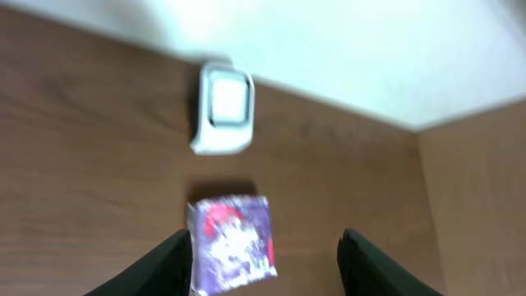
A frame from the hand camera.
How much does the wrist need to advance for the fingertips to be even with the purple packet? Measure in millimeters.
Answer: 222 mm
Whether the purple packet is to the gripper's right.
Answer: no
